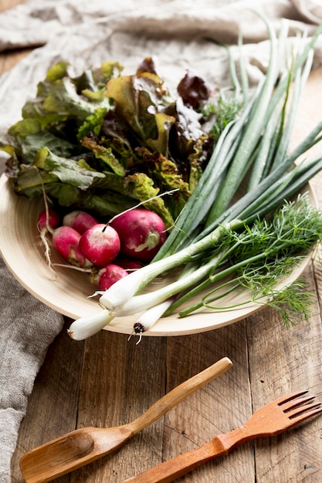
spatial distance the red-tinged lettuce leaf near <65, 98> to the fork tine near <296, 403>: 15.0 inches
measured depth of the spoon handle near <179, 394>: 27.0 inches
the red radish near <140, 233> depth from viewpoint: 30.9 inches
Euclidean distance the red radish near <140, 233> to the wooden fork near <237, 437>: 8.2 inches
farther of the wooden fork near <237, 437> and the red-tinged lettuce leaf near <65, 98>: the red-tinged lettuce leaf
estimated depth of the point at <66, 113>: 34.1 inches
